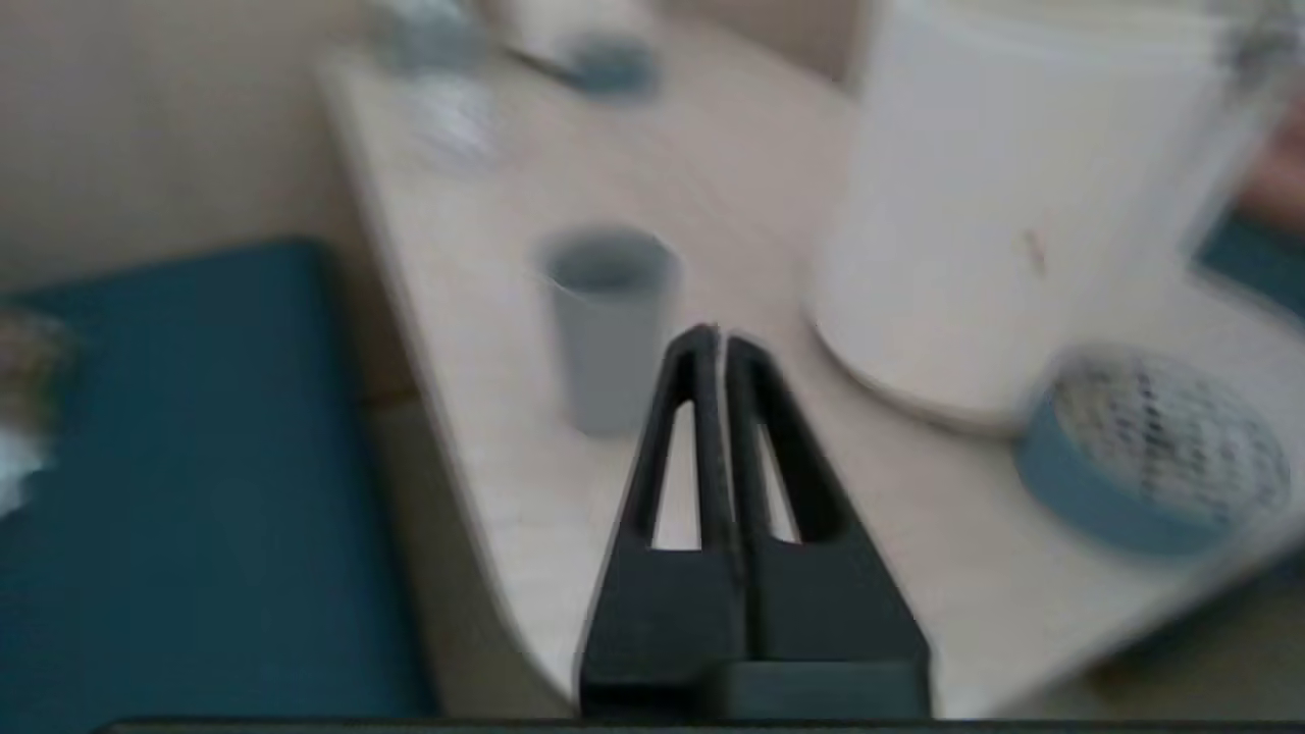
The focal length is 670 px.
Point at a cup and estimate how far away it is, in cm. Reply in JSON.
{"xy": [609, 266], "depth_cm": 39.7}
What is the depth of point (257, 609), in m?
0.644
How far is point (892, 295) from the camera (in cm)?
40.4
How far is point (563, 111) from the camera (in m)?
0.864
